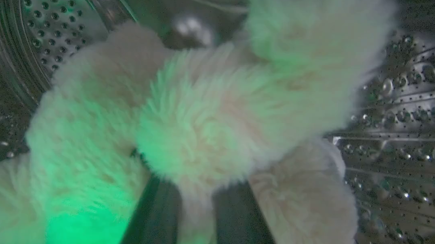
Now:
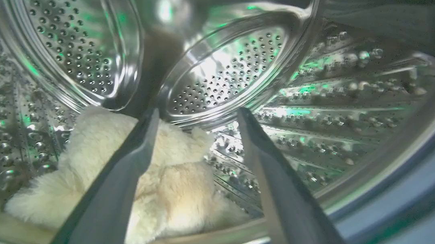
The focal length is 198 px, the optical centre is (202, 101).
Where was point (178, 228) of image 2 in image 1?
out of view
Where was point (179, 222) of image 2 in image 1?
out of view
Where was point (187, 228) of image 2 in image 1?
out of view
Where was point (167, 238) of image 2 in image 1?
out of view
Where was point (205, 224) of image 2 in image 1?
out of view
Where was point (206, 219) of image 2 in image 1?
out of view
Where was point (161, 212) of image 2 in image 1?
out of view
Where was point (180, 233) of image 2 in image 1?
out of view
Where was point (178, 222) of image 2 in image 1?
out of view
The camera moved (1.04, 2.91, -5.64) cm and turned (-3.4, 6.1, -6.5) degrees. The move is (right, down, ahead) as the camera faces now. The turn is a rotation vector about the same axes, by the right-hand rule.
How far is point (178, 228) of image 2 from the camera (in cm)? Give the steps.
Same point in image 1: out of view, so can't triangulate
Estimated depth: about 19.8 cm
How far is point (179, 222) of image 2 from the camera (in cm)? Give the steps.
Same point in image 1: out of view, so can't triangulate
Estimated depth: about 20.3 cm
